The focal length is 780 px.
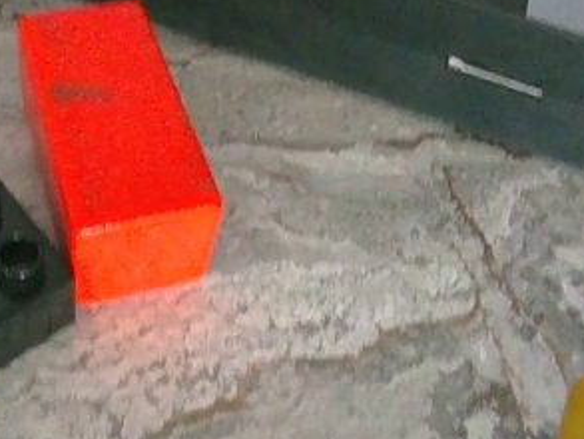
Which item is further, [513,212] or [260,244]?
[513,212]

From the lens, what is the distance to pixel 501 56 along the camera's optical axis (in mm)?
187

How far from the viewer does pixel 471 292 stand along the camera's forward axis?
7.32 inches

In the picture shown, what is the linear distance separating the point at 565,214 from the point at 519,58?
43 mm

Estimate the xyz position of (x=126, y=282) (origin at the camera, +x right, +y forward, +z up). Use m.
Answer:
(-0.034, 0.160, -0.013)

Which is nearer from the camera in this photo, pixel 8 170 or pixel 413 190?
pixel 8 170

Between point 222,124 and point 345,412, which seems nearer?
point 345,412

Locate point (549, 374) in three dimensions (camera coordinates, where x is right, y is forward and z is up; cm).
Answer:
(5.3, 17.9, -3.2)

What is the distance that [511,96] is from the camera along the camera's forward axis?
194mm

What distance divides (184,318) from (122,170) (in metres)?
0.037

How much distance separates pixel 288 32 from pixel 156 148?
0.062 m

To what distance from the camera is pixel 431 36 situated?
187 mm

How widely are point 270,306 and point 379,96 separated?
6.8 cm

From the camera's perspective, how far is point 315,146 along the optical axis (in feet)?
0.655

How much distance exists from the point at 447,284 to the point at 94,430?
0.085m

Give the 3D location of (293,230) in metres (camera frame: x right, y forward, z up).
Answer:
(0.000, 0.185, -0.002)

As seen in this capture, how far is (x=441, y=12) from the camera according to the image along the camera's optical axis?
0.597 feet

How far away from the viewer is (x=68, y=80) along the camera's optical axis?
0.157 m

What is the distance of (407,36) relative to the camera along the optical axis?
7.41 inches

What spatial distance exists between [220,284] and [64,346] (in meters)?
0.036

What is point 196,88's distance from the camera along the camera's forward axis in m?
0.202
